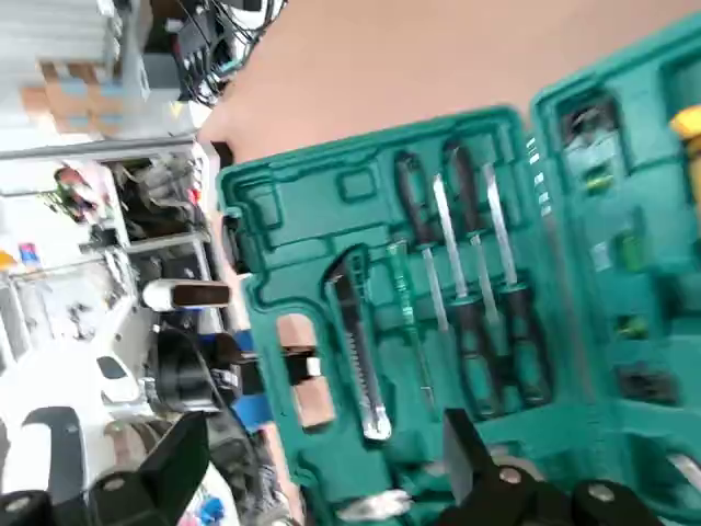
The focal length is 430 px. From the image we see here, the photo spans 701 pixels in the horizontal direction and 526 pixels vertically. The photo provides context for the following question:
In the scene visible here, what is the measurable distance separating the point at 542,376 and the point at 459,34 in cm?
33.8

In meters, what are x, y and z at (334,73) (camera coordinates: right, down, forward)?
(-0.025, -0.277, 0.612)

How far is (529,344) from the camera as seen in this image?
0.29 m

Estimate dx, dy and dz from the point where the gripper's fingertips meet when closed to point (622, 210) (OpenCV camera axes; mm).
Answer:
(208, -94, 155)

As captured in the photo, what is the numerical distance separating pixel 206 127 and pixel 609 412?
110.5 centimetres

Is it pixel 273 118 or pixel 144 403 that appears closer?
pixel 144 403

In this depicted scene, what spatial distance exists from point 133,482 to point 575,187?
347 millimetres

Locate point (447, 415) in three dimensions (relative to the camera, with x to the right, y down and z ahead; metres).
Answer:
(0.030, 0.047, 0.133)

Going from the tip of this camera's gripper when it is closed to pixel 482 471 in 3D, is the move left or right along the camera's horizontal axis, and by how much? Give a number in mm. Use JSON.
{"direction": "right", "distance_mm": 40}

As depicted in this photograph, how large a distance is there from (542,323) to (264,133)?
698mm

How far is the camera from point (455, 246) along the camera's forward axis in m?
0.28

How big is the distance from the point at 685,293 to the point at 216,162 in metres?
0.93

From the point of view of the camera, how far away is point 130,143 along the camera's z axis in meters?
1.13

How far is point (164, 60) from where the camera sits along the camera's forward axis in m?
1.04

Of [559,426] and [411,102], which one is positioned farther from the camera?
[411,102]

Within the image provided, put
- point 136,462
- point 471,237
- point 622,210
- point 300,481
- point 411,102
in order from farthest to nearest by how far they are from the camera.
1. point 411,102
2. point 136,462
3. point 622,210
4. point 471,237
5. point 300,481

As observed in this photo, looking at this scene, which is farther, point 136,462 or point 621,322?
point 136,462

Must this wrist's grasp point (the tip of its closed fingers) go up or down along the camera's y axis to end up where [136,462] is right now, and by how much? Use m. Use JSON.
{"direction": "down", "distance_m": 0.119}

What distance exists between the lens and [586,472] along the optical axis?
34.0cm

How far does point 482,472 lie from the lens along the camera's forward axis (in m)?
0.10

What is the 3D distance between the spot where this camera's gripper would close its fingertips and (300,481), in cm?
12.8

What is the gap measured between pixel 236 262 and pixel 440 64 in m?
0.33

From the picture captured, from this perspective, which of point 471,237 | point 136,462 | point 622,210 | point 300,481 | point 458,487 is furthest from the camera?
point 136,462

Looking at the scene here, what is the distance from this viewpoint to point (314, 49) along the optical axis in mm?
641

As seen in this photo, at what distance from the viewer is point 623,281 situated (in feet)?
1.05

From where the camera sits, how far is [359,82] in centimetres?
57.0

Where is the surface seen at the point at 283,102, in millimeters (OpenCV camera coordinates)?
(-123, -291, 756)
